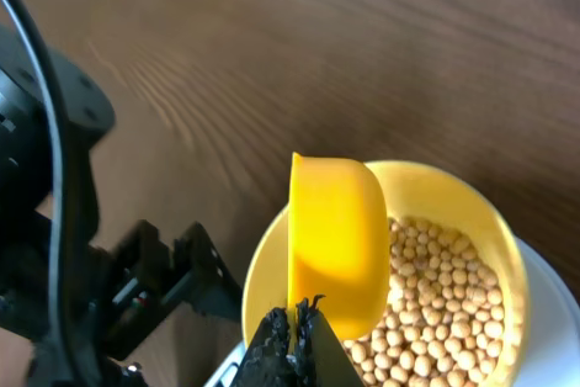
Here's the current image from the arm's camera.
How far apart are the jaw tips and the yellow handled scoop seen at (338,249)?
around 3.1 centimeters

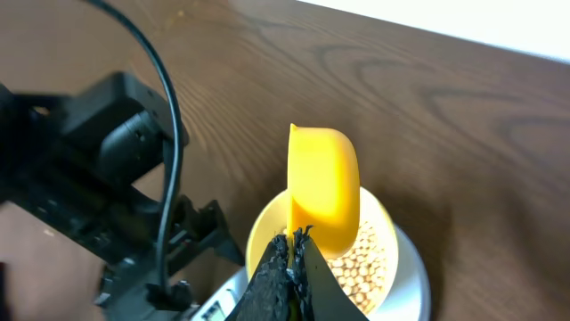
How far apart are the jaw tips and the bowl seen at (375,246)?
around 16.1 centimeters

